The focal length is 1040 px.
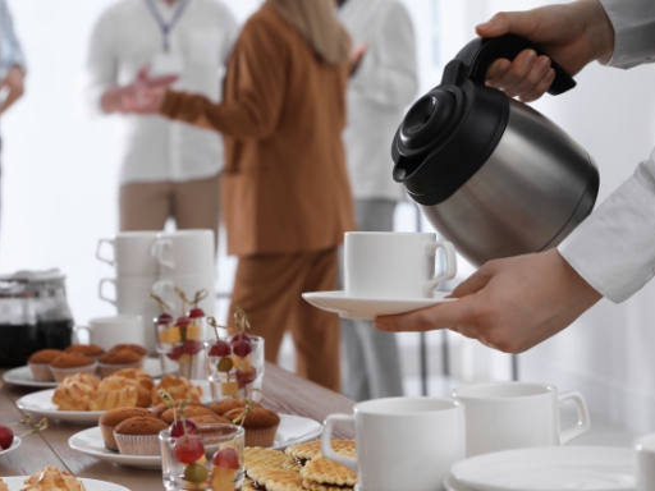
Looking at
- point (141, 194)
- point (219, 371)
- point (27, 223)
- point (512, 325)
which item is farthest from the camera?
point (27, 223)

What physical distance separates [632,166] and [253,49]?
4.83 ft

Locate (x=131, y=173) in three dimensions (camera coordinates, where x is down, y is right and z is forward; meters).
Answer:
(-0.26, -0.71, 3.71)

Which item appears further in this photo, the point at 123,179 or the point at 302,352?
the point at 123,179

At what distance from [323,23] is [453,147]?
6.31ft

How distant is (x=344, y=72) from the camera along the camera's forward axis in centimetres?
305

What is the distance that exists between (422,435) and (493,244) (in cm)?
47

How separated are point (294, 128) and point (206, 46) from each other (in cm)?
102

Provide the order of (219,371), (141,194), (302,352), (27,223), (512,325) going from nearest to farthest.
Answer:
1. (512,325)
2. (219,371)
3. (302,352)
4. (141,194)
5. (27,223)

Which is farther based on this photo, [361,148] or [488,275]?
[361,148]

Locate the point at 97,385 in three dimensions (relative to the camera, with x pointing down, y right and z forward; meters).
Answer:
(0.18, -0.29, 1.29)

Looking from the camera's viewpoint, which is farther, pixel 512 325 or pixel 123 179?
pixel 123 179

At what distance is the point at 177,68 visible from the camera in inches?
140

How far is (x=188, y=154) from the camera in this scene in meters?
3.74

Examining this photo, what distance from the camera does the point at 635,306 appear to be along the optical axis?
11.9ft

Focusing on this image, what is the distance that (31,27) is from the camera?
4455 millimetres

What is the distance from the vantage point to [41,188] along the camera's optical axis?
14.7ft

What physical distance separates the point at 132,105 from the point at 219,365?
6.40ft

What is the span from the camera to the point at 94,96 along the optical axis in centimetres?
359

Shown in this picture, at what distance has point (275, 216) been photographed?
9.74 feet

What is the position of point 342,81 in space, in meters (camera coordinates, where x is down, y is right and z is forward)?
(-0.48, 0.04, 3.05)

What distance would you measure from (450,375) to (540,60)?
4.06m

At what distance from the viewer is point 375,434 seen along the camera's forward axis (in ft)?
2.35
